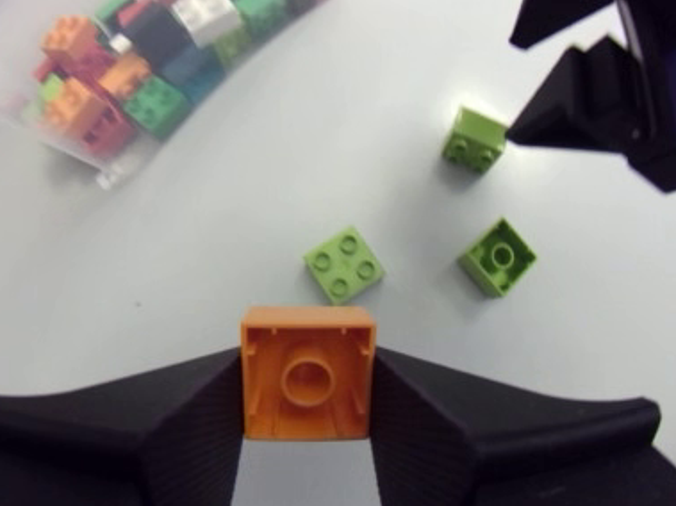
If this photo were flipped upside down, would the orange duplo brick near 70,38 appear below the green brick near 345,266? Answer in JSON.
=> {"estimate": "yes"}
Say the orange duplo brick near 70,38 is blown leftward. Does it drift toward the edge or the middle of the image? Answer in JSON.
=> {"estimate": "the edge"}
Which border of the image, right or left, is nearer to the orange duplo brick near 70,38? Answer in JSON.
=> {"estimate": "left"}
